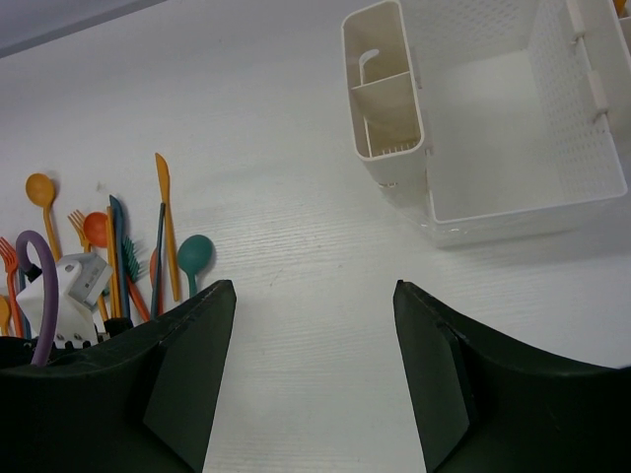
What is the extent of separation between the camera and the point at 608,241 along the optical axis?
0.322m

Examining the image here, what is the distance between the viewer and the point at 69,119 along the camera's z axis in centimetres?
53.5

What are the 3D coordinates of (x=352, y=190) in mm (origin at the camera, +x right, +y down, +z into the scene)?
(41, -45, 396)

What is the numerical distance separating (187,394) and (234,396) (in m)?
0.317

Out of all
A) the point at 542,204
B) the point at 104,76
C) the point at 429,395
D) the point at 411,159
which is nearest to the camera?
the point at 429,395

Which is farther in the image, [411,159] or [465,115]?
[465,115]

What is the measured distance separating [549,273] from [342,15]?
1.147ft

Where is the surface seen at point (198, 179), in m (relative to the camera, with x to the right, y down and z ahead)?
(-0.132, -0.064, 0.453)

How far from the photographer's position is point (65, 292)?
294mm

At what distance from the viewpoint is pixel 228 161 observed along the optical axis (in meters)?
0.446

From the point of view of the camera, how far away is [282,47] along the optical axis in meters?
0.456

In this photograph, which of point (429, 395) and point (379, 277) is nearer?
point (429, 395)

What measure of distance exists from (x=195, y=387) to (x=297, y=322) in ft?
0.932

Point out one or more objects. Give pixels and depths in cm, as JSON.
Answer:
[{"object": "holder", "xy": [387, 95], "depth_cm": 27.9}]

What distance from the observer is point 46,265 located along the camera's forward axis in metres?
0.286

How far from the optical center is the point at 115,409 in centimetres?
6.4

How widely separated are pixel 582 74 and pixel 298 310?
301mm

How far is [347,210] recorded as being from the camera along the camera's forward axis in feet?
1.291
